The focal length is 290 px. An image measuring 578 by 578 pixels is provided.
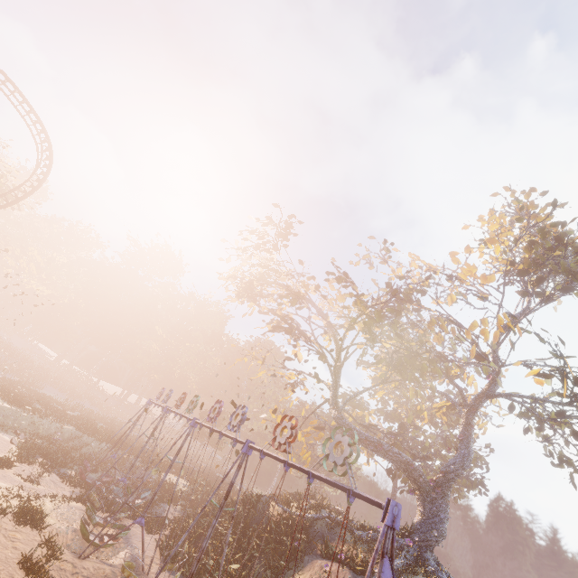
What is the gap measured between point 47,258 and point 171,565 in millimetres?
65272

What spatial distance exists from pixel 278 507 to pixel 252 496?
81.0 inches

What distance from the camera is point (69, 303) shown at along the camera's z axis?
73.5 m

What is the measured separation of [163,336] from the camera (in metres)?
69.2

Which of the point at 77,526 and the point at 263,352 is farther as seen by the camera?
the point at 263,352

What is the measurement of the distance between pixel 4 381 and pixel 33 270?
29762mm

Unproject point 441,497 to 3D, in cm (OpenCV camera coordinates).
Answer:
(979, 1339, 1859)

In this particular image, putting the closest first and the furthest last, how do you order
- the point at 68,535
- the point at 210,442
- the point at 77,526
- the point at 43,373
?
1. the point at 68,535
2. the point at 77,526
3. the point at 210,442
4. the point at 43,373

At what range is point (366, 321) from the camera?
1978cm

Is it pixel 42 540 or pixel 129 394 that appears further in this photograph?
pixel 129 394

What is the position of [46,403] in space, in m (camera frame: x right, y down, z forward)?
(-28.13, 13.26, 33.53)

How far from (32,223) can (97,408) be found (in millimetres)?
41551

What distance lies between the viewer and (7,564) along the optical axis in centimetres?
935

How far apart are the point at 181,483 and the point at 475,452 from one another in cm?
3607

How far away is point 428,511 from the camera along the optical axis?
1844cm

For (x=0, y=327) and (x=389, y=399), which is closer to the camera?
(x=389, y=399)

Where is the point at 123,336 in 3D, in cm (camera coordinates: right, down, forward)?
(-3817, 1092, 6656)

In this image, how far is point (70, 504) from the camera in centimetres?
1554

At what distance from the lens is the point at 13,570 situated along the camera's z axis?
925 cm

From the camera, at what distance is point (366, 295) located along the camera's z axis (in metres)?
28.7

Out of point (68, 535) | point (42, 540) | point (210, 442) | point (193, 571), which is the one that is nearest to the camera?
point (193, 571)

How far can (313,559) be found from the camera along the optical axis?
14641 millimetres

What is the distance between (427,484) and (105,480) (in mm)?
22036
